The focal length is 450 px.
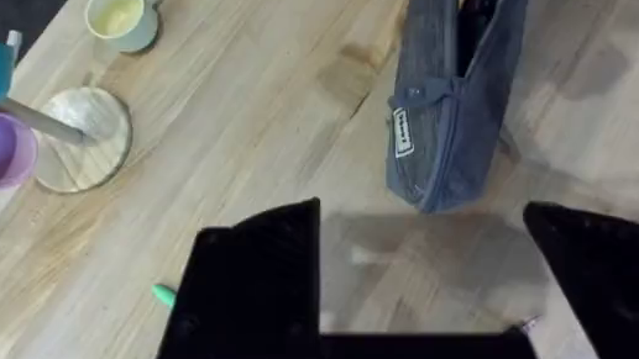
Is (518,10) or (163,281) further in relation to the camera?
(163,281)

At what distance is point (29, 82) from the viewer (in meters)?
0.44

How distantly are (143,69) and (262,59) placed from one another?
0.12 meters

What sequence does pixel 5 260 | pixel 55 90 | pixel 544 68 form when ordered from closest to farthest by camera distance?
1. pixel 544 68
2. pixel 5 260
3. pixel 55 90

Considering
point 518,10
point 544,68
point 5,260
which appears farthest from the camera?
point 5,260

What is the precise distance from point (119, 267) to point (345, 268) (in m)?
0.20

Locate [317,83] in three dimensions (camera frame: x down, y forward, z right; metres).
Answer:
(-0.086, 0.400, -0.002)

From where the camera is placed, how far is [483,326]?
1.118ft

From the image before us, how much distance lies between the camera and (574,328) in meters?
0.33

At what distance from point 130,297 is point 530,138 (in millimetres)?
358

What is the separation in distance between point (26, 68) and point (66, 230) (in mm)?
173

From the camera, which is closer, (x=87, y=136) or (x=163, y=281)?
(x=163, y=281)

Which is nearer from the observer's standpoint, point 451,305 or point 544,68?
point 451,305

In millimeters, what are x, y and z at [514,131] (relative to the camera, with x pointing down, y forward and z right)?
(-40, 368, 160)

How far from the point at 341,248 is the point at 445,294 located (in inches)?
3.45

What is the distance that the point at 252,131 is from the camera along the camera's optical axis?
1.310ft

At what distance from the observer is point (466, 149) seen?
1.001 ft

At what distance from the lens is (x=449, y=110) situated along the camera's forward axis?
0.930ft

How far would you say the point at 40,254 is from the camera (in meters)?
0.40

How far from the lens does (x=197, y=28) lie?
429 millimetres

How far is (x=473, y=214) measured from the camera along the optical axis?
1.175 ft

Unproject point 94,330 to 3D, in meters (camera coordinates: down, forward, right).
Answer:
(0.127, 0.381, -0.189)

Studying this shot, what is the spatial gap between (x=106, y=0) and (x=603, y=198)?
0.46 meters
